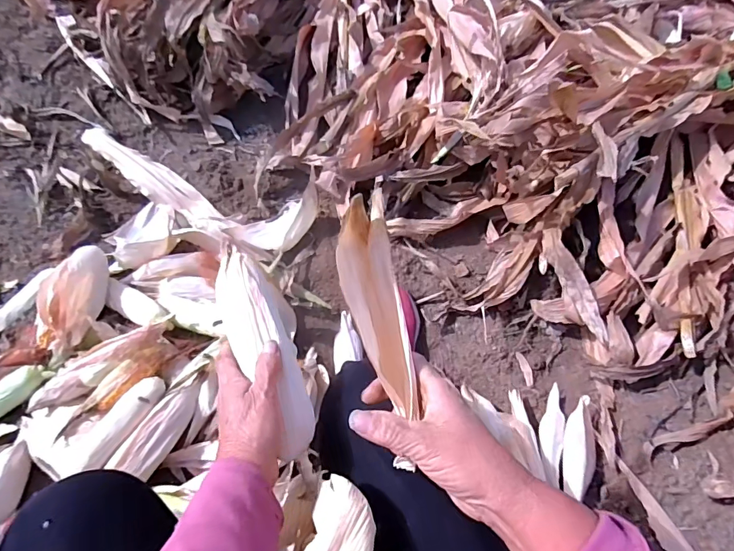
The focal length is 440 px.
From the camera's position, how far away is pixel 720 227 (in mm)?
1003

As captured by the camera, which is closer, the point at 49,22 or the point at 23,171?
the point at 23,171

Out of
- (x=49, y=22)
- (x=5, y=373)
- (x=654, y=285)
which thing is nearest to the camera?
(x=5, y=373)

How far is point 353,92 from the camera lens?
117.0 cm

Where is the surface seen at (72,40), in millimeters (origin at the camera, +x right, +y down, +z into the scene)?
(-825, -657, 1306)

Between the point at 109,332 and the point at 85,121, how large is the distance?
0.738 meters

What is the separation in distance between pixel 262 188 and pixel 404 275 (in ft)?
1.368

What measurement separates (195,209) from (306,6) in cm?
74.8

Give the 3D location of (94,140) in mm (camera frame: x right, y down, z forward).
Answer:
(-715, -352, 1209)

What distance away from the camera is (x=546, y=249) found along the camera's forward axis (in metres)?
0.916

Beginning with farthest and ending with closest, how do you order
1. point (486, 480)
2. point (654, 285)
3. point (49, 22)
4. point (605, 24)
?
1. point (49, 22)
2. point (605, 24)
3. point (654, 285)
4. point (486, 480)

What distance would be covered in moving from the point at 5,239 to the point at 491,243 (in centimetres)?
112.9

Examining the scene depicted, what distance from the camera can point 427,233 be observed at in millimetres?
1054

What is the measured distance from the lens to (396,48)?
127.7 cm

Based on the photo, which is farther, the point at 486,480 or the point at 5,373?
the point at 5,373

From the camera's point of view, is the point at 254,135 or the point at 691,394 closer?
the point at 691,394

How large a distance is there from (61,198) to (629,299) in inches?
53.32

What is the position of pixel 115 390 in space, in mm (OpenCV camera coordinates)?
(-438, 202, 779)

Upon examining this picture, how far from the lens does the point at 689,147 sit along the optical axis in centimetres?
116.2

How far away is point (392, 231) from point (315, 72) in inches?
22.54

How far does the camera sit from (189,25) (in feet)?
3.567

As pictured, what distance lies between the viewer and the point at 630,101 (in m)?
1.094

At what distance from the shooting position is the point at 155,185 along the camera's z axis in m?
1.134
